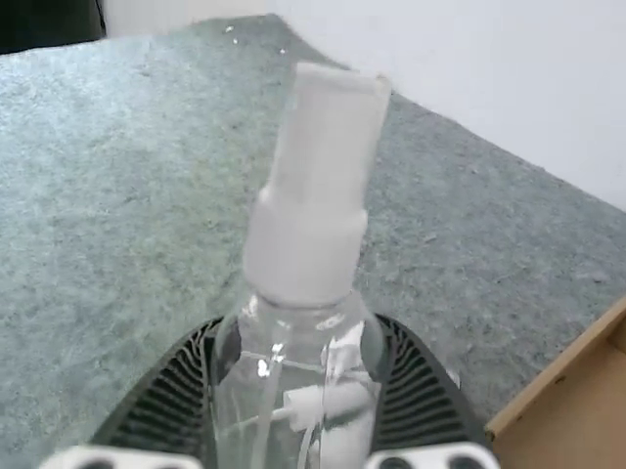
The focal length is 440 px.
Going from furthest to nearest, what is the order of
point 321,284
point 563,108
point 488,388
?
point 563,108 → point 488,388 → point 321,284

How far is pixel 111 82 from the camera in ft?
1.361

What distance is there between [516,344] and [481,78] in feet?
0.944

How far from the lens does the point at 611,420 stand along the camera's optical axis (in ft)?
0.808

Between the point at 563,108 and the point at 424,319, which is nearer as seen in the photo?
the point at 424,319

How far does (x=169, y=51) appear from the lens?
0.468 metres

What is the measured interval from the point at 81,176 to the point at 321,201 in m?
0.290

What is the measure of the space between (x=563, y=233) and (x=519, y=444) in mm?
185

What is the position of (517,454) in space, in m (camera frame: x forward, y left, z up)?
(0.227, -0.101, -0.113)

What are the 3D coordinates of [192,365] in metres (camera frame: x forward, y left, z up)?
(0.099, 0.029, -0.029)

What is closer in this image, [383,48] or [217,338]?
[217,338]

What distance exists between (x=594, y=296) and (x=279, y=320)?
11.06 inches

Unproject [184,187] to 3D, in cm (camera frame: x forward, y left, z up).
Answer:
(32.5, 10.1, 3.6)

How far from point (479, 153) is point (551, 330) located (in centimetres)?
19.3

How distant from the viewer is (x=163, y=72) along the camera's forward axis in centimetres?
43.6

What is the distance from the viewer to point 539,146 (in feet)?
1.419

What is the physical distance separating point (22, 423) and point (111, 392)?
0.040 metres

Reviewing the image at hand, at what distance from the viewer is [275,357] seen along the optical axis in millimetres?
104

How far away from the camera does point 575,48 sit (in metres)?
0.379

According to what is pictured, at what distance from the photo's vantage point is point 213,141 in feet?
1.207

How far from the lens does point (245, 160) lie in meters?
0.355

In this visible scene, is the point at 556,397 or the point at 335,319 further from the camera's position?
the point at 556,397

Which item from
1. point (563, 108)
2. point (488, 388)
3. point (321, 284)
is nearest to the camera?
point (321, 284)
